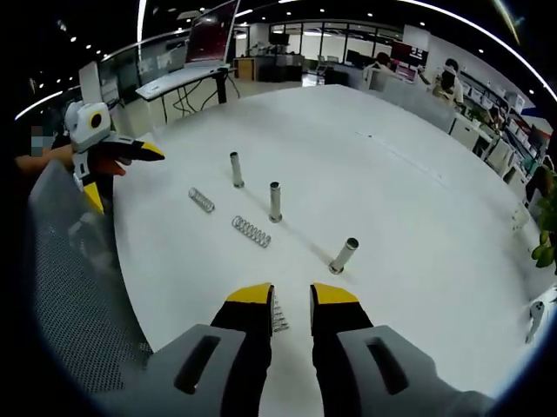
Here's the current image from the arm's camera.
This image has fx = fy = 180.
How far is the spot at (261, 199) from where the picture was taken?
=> It's about 10.3 in away.
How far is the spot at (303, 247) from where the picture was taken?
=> It's about 8.4 in away.
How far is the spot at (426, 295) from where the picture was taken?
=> It's about 6.4 in away.
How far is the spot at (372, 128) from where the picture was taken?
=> It's about 18.8 in away.
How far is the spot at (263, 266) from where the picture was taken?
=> It's about 7.7 in away.
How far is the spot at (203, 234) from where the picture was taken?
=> It's about 8.6 in away.
